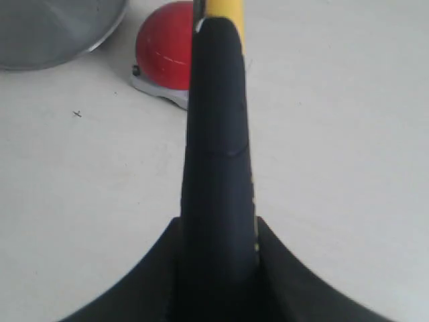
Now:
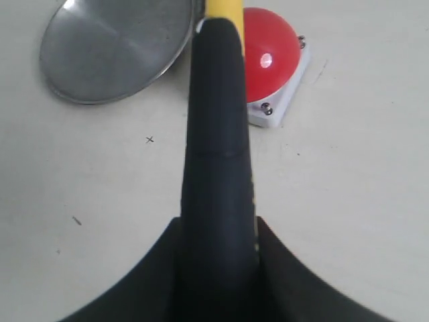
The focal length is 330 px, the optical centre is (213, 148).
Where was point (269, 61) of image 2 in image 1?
hidden
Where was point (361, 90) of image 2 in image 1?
[277, 89]
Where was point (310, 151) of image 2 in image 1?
hidden
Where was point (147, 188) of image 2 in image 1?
[74, 163]
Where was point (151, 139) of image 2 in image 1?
[79, 114]
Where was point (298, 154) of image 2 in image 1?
hidden
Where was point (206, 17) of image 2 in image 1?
moved
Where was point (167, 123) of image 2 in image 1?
[97, 99]
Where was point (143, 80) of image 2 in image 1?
[71, 51]
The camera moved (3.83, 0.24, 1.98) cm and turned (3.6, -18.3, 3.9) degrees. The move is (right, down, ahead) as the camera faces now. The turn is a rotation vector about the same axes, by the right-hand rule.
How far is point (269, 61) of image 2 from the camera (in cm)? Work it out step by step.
Match in image 1: hidden, so can't triangulate
Depth by eye ≈ 25.8 cm
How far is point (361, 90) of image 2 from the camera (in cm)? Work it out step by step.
Match in image 1: (277, 89)
Lens distortion: small
With the camera's turn undone = (277, 89) rotated by (-3.6, 18.3, -3.9) degrees = (392, 96)
Parallax in x = 392 − 361 = 31 px
Pixels from centre = 392 − 213 = 179 px
Depth = (focal length × move right − pixels from centre × move ahead) ÷ parallax = (330 × 3.83 − 179 × 1.98) ÷ 31 = (1263.9 − 354.42) ÷ 31 = 909.48 ÷ 31 = 29.3 cm
